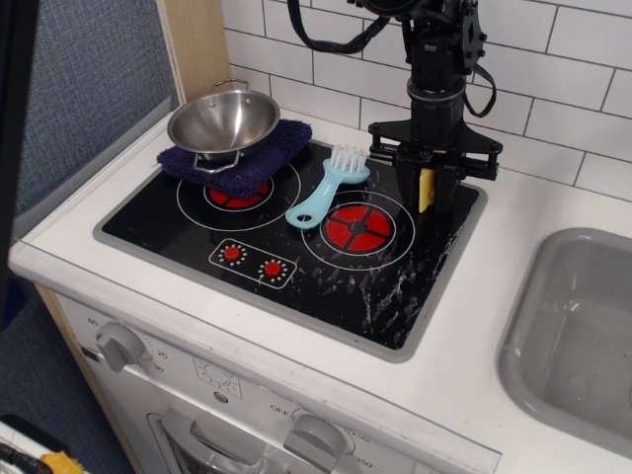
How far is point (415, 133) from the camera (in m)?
0.451
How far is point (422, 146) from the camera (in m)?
0.454
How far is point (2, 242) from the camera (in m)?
0.168
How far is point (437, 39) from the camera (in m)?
0.406
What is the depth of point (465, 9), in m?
0.369
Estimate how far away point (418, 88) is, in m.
0.425
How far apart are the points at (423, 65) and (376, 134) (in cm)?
7.7
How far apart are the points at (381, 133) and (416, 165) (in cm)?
3.8
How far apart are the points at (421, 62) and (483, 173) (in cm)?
10.1
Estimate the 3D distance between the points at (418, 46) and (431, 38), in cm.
1.3
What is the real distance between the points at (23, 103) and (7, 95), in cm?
0.5
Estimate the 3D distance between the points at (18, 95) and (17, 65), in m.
0.008
